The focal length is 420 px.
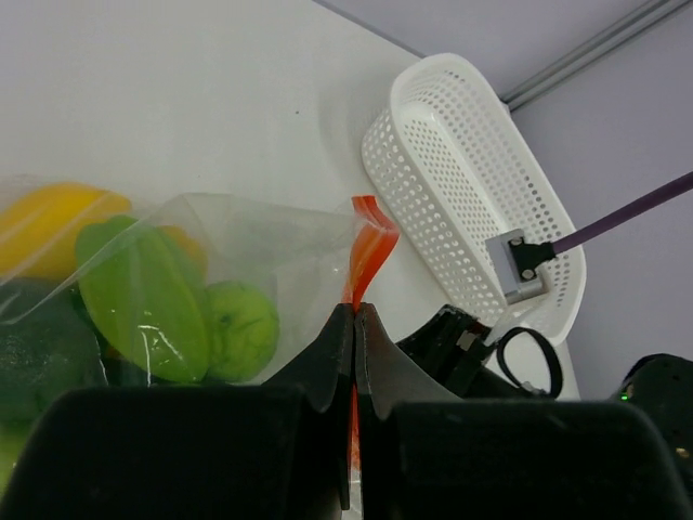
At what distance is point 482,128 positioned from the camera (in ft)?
1.93

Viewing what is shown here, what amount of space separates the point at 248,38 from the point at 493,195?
392 mm

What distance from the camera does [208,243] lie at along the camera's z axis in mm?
355

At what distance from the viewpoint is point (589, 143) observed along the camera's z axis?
705 mm

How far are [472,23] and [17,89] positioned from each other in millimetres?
576

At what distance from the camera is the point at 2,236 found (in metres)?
0.24

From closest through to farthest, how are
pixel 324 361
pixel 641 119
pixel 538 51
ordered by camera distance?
pixel 324 361, pixel 641 119, pixel 538 51

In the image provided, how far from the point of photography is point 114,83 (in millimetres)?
340

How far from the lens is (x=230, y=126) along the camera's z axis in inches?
15.60

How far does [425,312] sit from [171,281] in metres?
0.30

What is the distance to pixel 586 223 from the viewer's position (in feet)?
2.30

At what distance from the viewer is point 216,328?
27.4 centimetres

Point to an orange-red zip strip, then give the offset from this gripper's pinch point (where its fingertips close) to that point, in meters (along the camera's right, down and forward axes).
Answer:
(368, 247), offset (0.005, -0.024, 0.003)

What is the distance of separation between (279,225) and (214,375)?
0.576ft

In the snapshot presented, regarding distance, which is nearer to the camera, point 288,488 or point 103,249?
point 288,488

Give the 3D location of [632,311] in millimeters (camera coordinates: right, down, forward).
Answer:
(427, 77, 637)

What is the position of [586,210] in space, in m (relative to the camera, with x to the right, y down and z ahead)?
(0.392, -0.084, 0.702)

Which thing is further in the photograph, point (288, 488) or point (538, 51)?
point (538, 51)
